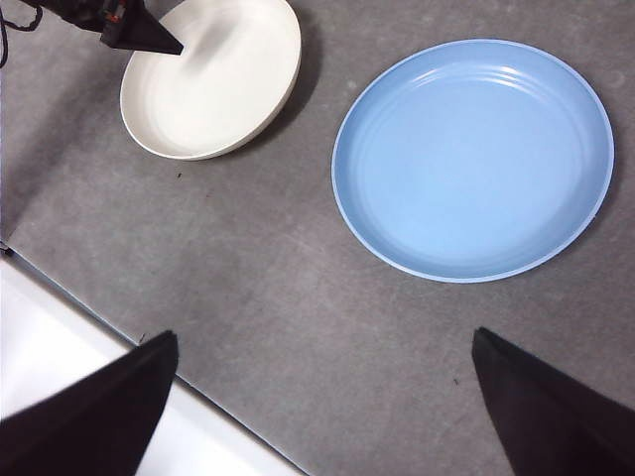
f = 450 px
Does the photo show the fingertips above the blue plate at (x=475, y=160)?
no
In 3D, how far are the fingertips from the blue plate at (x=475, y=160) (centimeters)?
27.4
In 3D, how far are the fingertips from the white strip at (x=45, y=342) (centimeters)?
40.9
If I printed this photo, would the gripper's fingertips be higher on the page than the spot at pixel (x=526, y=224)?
no
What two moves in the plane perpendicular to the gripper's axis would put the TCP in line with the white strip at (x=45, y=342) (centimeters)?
left by 26.5, then down by 17.5
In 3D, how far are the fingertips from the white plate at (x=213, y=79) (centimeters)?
40.5
